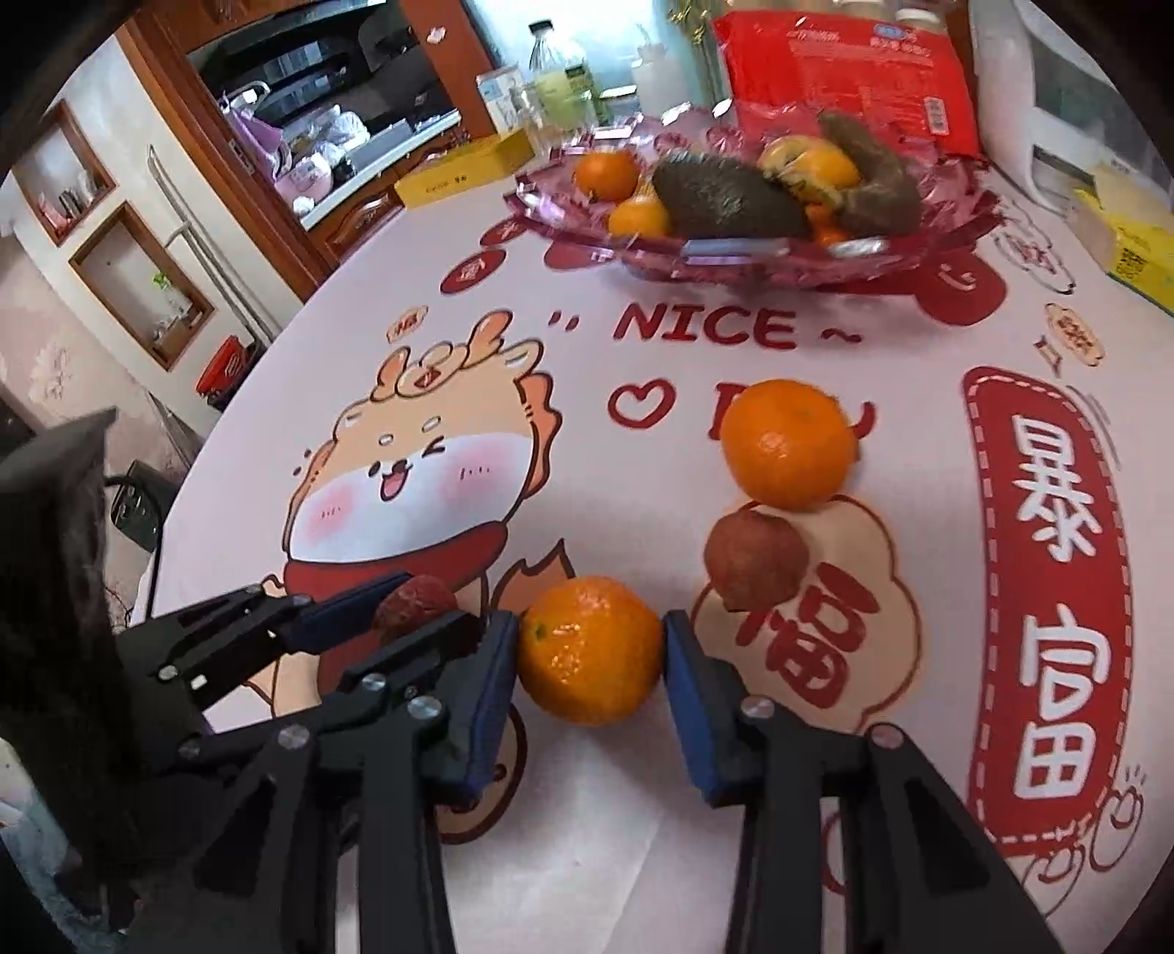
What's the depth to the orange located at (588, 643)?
It's about 4.1 in away.
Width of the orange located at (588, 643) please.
I'd put it at 1.5 in.
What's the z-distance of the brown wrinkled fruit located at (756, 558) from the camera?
Around 4.7 in.
